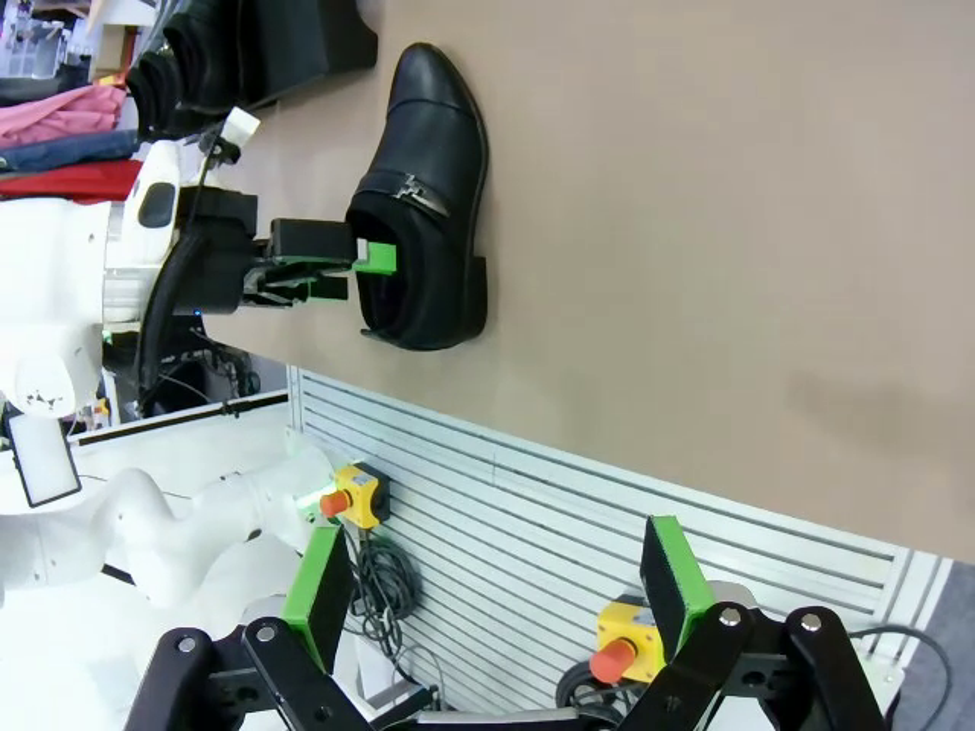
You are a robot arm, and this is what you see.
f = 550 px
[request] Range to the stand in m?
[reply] Looks like 0.476 m.
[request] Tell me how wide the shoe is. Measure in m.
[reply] It measures about 0.101 m.
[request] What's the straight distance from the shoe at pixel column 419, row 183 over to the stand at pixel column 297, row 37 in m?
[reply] Looks like 0.260 m.
